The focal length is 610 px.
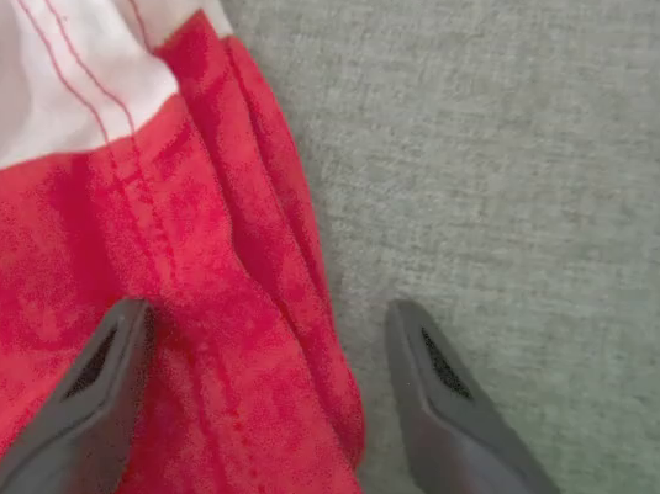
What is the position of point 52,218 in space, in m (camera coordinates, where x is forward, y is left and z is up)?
(0.117, 0.055, 0.006)

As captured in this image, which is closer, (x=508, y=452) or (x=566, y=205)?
(x=508, y=452)

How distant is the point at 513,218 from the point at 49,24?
0.099m

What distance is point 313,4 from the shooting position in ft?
0.445

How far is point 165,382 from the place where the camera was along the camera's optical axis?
4.24 inches

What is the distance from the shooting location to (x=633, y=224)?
11.3cm

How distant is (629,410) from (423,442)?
0.039 metres

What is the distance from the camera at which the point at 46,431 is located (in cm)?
7.7

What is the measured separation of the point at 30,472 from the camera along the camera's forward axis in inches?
2.80

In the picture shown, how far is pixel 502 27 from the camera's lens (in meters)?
0.129

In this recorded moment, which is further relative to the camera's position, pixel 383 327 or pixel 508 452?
pixel 383 327

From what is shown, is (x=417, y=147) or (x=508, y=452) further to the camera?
(x=417, y=147)

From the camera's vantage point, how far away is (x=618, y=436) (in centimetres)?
10.2

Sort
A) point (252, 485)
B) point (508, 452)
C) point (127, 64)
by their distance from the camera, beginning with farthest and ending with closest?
1. point (127, 64)
2. point (252, 485)
3. point (508, 452)

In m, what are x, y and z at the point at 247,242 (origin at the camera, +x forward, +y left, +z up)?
(0.115, 0.016, 0.001)

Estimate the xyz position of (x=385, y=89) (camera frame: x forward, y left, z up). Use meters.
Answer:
(0.127, -0.011, 0.032)

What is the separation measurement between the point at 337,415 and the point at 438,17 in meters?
0.084

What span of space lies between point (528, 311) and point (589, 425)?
0.021 meters

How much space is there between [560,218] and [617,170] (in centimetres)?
1.4

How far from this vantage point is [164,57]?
0.127 meters

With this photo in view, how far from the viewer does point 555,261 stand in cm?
11.2

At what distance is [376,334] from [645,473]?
4.9 cm

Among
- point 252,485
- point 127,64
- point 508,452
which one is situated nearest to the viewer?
point 508,452
